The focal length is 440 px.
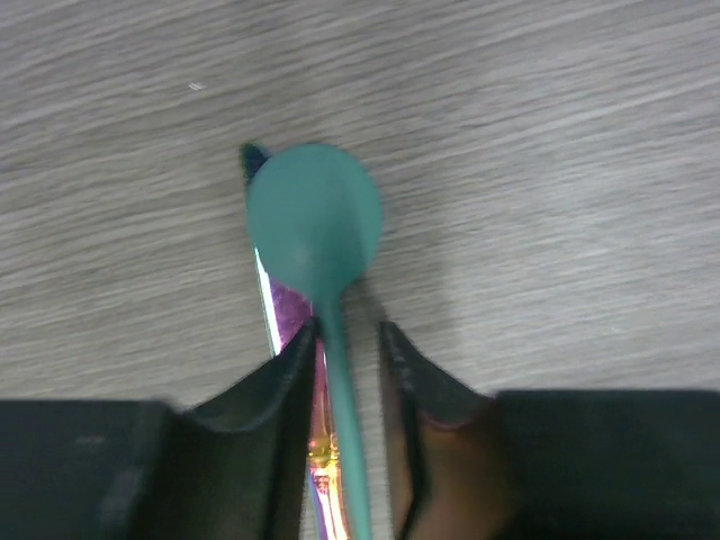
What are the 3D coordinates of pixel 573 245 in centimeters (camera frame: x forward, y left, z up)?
(14.1, -6.8, 0.9)

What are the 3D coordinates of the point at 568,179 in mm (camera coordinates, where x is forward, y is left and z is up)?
(134, -63, 28)

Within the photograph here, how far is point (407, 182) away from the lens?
137mm

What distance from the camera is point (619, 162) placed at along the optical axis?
0.430 ft

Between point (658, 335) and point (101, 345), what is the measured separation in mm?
198

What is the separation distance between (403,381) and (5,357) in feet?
0.534

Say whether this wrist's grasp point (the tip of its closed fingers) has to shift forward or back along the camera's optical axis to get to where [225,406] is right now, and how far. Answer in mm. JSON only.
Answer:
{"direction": "back", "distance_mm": 73}

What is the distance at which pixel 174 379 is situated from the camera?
6.52 inches

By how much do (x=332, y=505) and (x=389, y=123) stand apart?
0.148 meters

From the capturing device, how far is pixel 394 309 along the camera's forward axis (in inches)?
5.96

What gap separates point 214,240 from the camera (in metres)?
0.146

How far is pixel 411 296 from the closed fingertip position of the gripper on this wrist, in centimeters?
2.3

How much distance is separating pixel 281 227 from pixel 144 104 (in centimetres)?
5.6

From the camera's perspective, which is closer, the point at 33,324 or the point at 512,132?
the point at 512,132

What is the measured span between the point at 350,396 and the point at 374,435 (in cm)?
2.3

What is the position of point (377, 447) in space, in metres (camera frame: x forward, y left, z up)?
(0.172, -0.006, -0.068)

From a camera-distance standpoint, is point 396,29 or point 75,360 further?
point 75,360

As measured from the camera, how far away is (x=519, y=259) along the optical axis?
0.469 feet

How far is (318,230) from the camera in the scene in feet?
0.444

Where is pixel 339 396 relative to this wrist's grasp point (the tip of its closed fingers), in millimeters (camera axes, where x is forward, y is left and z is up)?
(9, 4, -26)

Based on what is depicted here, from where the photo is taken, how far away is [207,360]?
16.2 cm

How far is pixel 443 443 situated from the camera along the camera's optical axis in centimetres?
4.7

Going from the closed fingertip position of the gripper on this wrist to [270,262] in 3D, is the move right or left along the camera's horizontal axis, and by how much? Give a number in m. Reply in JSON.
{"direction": "left", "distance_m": 0.025}

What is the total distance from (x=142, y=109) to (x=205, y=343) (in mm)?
80
